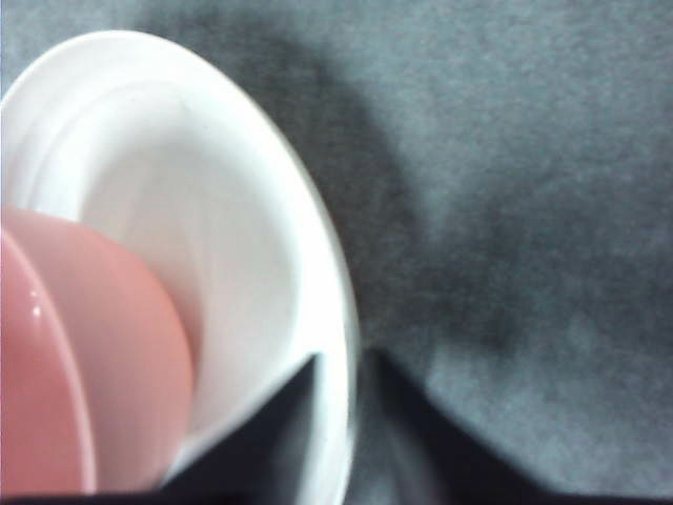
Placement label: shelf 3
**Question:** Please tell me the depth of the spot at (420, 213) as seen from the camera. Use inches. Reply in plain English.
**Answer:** About 5.1 in from the camera.

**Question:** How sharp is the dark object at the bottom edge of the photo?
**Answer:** Very blurred

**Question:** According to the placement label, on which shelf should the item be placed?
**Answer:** Shelf 3

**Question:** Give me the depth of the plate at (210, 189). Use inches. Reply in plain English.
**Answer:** Somewhere near 6.1 in.

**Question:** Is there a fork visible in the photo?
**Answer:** No, there is no fork visible in the photo.

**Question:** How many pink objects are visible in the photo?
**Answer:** One

